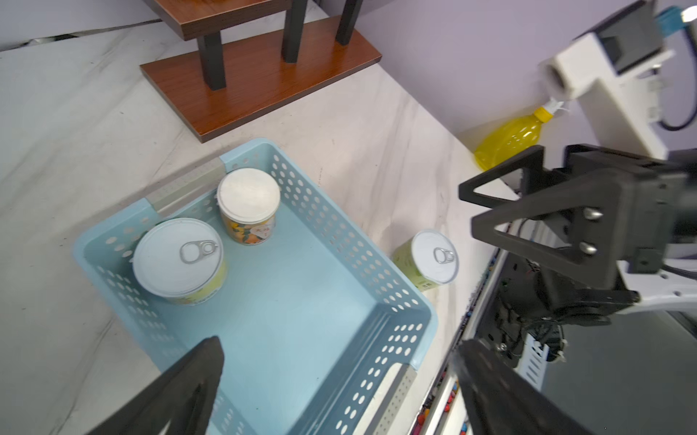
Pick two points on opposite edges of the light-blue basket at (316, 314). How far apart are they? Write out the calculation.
Physical size ≈ 29.1 cm
Opposite edges: (156, 190), (365, 409)
Size in pixels = √((365 - 156)² + (409 - 190)²) = 303 px
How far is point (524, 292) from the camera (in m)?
0.37
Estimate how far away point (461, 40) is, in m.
0.52
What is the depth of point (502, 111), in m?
0.53
